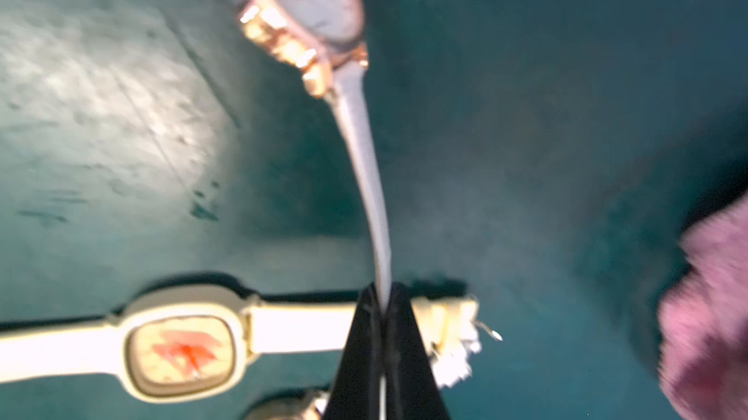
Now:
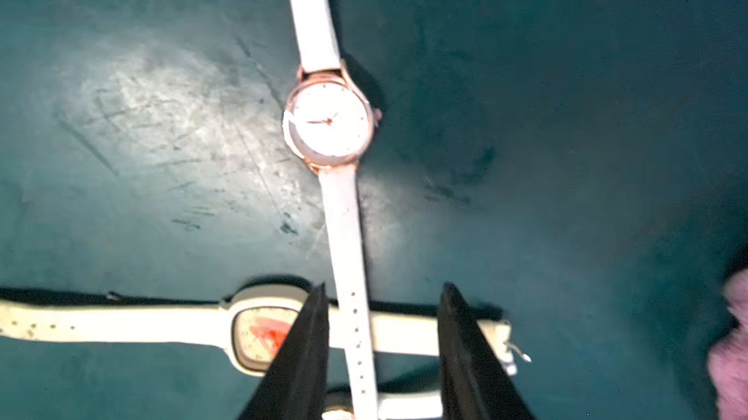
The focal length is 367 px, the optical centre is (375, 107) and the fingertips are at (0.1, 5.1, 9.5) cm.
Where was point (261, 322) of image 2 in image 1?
[169, 337]
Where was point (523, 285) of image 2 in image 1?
[490, 255]
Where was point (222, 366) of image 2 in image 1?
[115, 396]
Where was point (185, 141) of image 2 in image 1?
[28, 95]
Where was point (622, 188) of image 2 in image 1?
[597, 140]
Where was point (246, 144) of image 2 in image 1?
[130, 99]
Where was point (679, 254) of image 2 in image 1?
[644, 208]
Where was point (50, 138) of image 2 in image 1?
out of view
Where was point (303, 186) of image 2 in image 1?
[220, 155]
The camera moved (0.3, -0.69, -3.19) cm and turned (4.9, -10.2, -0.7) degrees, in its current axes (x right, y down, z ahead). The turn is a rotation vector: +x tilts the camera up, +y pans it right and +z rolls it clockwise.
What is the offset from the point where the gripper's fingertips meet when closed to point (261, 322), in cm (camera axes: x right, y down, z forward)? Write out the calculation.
In image 1: (169, 337)
Lens distortion: small
With the camera's turn undone = (169, 337) rotated by (-4.9, 10.2, 0.7) degrees = (236, 360)
Shift in y = 360 - 322 = 38 px
Pixels from centre = 360 - 107 = 253 px
Depth = (focal length * move down - pixels from centre * move ahead) / shift = (367 * (-0.69) - 253 * (-3.19)) / 38 = (-253.23 - (-807.07)) / 38 = 553.84 / 38 = 14.6 cm
Right of the camera ≈ -4.5 cm
Down from the camera ≈ 8.0 cm
Offset = (right, down, depth) - fingertips = (-4.5, 8.0, 14.6) - (0.1, 5.1, 9.5) = (-4.6, 2.9, 5.1) cm
If I closed now, would that point be between the fingertips? no
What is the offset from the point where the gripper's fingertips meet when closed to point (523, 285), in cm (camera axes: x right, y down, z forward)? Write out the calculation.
In image 1: (490, 255)
Lens distortion: small
With the camera's turn undone = (490, 255) rotated by (-4.9, 10.2, 0.7) degrees = (571, 308)
Shift in x = 571 - 523 = 48 px
Pixels from centre = 571 - 375 = 196 px
Depth = (focal length * move right - pixels from centre * move ahead) / shift = (367 * 0.3 - 196 * (-3.19)) / 48 = (110.1 - (-625.24)) / 48 = 735.34 / 48 = 15.3 cm
Right of the camera ≈ 6.2 cm
Down from the camera ≈ 7.0 cm
Offset = (right, down, depth) - fingertips = (6.2, 7.0, 15.3) - (0.1, 5.1, 9.5) = (6.1, 1.9, 5.8) cm
If I closed now, would that point be between the fingertips? no
